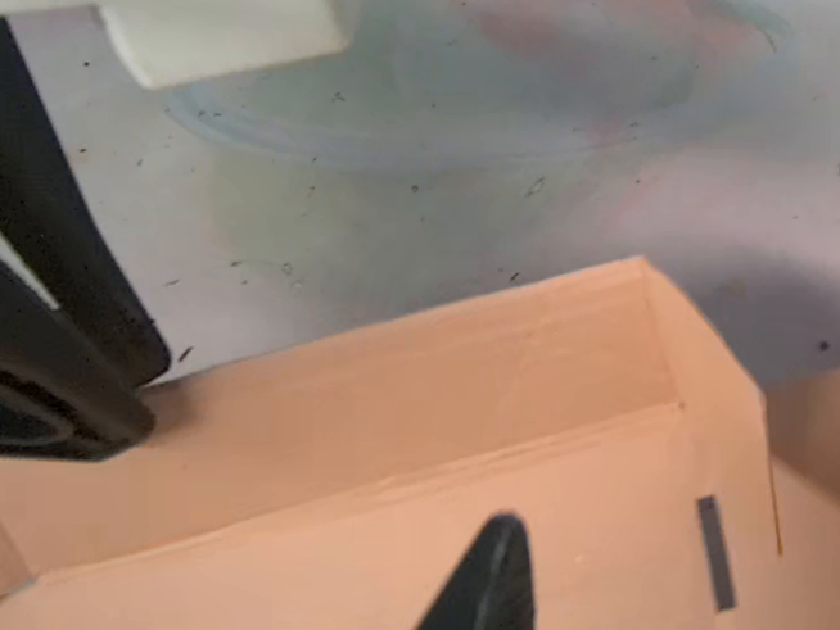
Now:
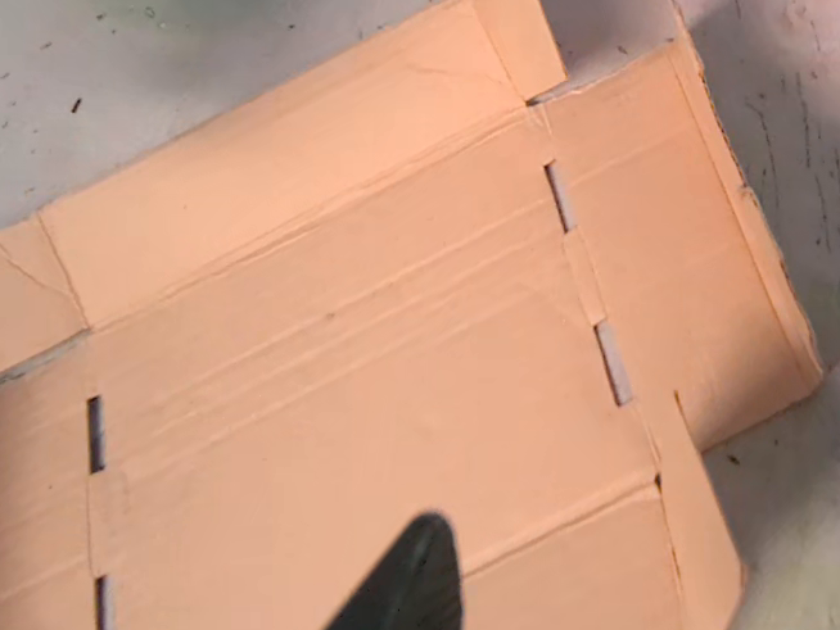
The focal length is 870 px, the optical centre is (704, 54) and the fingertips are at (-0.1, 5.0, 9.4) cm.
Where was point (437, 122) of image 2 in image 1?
[565, 413]
